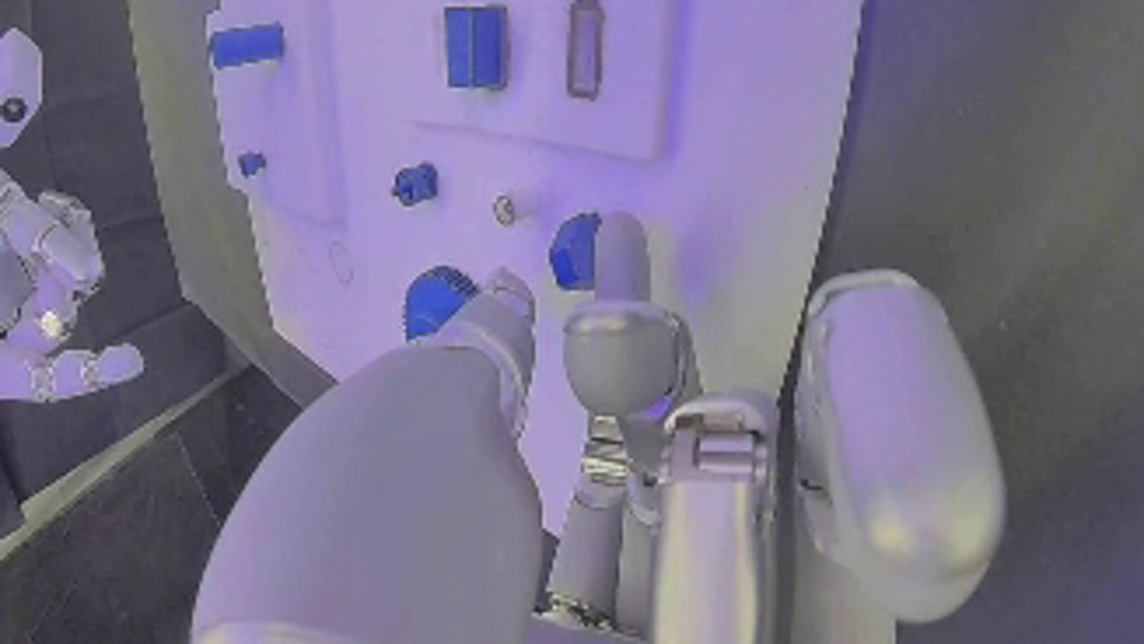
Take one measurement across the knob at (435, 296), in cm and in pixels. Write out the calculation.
True span ~ 3.5 cm
Edges: (406, 326), (460, 272)
Span in the image = sqrt((460 - 406)**2 + (326 - 272)**2) = 76 px
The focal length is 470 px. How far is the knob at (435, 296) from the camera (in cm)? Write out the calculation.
Distance = focal length * true span / span in the image = 470 * 3.5 / 76 = 21.6 cm
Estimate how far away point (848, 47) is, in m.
0.10
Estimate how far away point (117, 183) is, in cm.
80.9
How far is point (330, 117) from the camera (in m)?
0.22
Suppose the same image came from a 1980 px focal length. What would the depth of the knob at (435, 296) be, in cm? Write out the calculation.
Distance = focal length * true span / span in the image = 1980 * 3.5 / 76 = 91.2 cm
